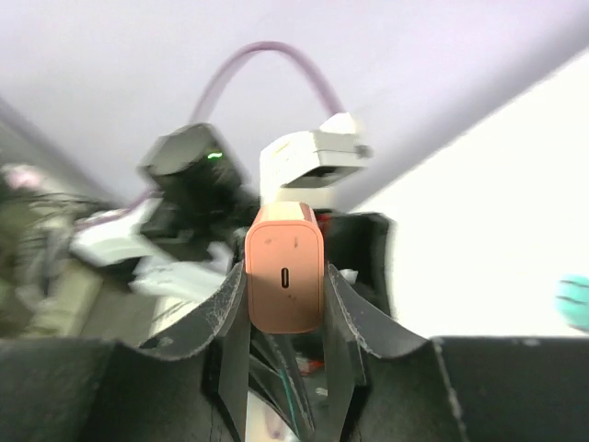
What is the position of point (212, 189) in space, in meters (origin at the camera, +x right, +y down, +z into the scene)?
(-0.063, -0.025, 0.280)

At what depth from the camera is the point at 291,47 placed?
0.62m

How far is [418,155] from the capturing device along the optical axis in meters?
0.78

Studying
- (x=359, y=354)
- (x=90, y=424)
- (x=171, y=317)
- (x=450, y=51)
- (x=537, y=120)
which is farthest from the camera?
(x=171, y=317)

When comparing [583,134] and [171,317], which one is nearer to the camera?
[583,134]

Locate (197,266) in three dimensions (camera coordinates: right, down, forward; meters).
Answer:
(-0.145, 0.068, 0.547)

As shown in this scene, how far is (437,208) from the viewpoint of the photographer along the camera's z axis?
61.2 cm

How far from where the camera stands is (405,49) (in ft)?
2.10

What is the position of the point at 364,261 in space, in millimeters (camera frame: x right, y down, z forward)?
(56, 31, 281)

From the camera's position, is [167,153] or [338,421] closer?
[338,421]

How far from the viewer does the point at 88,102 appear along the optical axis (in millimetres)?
636

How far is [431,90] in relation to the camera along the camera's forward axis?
0.69 m

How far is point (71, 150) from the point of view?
27.06 inches

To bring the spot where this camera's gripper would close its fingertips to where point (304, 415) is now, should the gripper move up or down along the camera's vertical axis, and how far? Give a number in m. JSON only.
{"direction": "down", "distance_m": 0.089}

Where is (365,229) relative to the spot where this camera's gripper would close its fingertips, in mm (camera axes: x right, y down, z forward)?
(58, -15, 130)

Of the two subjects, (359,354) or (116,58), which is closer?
(359,354)

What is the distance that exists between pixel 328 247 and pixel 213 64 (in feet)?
1.59

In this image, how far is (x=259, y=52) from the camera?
0.62m

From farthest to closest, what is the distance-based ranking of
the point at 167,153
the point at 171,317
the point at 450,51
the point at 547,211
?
the point at 171,317 → the point at 450,51 → the point at 547,211 → the point at 167,153

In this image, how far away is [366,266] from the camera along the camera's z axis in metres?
0.28

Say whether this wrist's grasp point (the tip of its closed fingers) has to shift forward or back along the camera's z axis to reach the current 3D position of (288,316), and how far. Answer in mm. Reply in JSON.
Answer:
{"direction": "back", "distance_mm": 19}

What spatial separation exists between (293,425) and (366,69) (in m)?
0.61

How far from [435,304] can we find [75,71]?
27.04 inches

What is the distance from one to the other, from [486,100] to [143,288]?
725 mm

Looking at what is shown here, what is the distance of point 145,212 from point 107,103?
1.273 ft

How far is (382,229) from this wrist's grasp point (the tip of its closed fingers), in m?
0.15

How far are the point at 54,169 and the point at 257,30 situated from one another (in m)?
0.47
